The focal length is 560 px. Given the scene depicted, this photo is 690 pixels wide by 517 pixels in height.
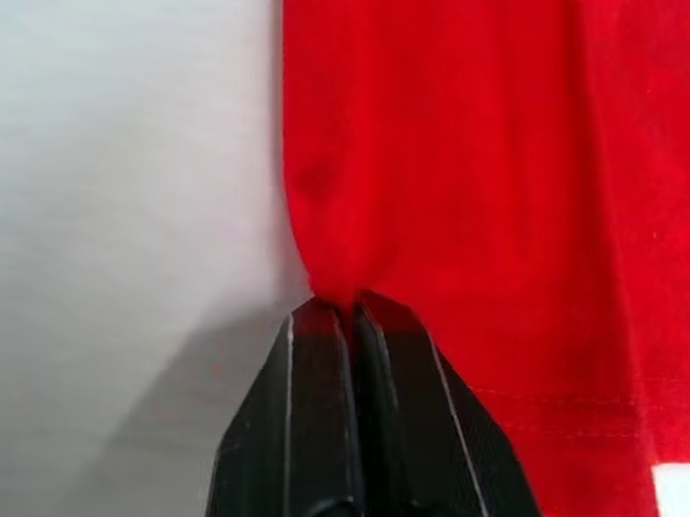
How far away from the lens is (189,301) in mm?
96

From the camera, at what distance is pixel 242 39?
0.108 meters

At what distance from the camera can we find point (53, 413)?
0.085 metres

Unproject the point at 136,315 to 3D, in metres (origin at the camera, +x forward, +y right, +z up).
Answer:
(0.093, -0.035, -0.010)

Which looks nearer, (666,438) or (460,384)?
(460,384)

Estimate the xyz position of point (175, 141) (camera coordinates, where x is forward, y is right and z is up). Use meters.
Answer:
(0.102, -0.032, 0.022)

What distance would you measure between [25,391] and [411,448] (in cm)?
6.2

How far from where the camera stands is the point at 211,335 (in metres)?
0.096

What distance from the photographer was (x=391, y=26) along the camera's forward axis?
11.5 centimetres

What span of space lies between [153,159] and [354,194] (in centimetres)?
3.7

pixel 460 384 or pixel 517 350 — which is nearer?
pixel 460 384

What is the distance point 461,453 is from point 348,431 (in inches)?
0.50

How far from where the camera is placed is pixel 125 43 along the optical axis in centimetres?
10.3

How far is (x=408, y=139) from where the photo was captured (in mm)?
110

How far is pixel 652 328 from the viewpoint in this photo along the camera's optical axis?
0.380ft

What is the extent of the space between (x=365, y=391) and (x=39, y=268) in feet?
0.190

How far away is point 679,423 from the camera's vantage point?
0.113 m

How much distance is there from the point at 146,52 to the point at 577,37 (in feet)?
0.305

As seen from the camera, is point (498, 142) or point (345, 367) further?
point (498, 142)

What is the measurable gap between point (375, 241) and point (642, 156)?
0.223 feet

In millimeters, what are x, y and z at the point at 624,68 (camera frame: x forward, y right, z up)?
(131, 64, 44)
